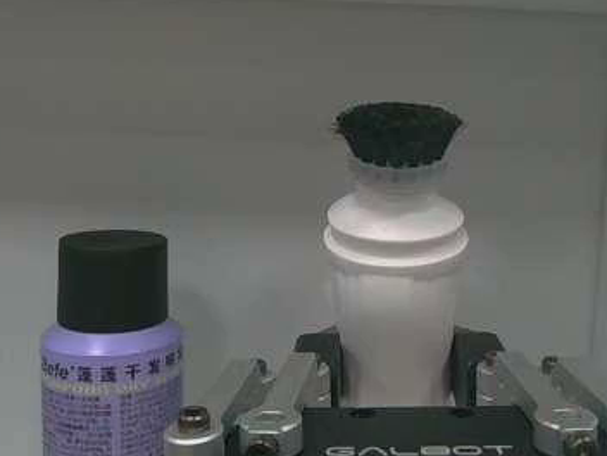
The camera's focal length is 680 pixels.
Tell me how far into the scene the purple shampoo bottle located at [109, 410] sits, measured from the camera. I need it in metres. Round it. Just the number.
0.21

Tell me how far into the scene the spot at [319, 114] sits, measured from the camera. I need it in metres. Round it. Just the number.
0.25

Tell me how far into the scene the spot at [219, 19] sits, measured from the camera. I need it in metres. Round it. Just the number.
0.25

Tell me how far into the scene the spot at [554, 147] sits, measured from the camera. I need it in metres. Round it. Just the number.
0.25

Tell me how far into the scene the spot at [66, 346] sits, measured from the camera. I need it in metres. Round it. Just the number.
0.21

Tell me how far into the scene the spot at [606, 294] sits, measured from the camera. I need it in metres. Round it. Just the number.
0.25

